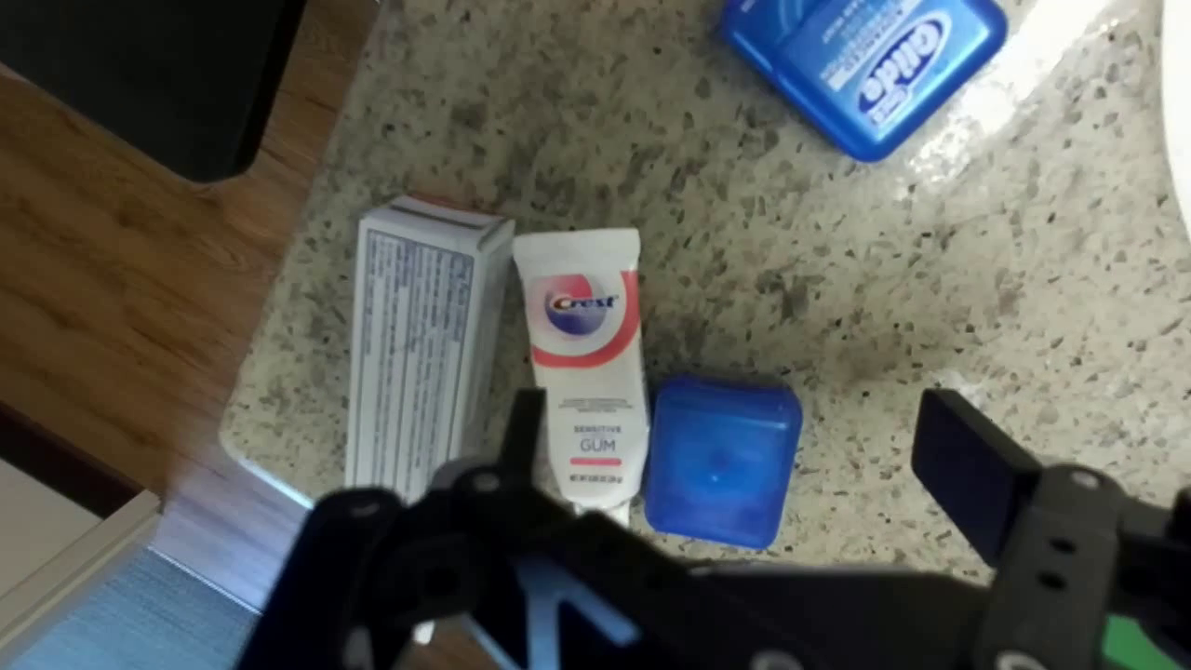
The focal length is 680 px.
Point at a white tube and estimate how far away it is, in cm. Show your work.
Location: (577, 266)
Edge pixels: (536, 380), (643, 375)
Span in the image = sqrt((643 - 536)**2 + (380 - 375)**2) = 107 px
Real span ~ 3.2 cm
Distance from the camera = focal length * real span / span in the image = 680 * 3.2 / 107 = 20.3 cm
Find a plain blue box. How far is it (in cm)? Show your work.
Location: (726, 424)
Edge pixels: (651, 446), (791, 471)
Span in the image = sqrt((791 - 651)**2 + (471 - 446)**2) = 142 px
Real span ~ 4.0 cm
Distance from the camera = focal length * real span / span in the image = 680 * 4.0 / 142 = 19.2 cm
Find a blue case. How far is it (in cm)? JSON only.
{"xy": [866, 59], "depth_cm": 14.8}
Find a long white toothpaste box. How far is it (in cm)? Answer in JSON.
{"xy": [435, 247], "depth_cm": 17.0}
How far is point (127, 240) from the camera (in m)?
1.226
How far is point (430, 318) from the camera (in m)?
0.179
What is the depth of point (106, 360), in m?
1.348
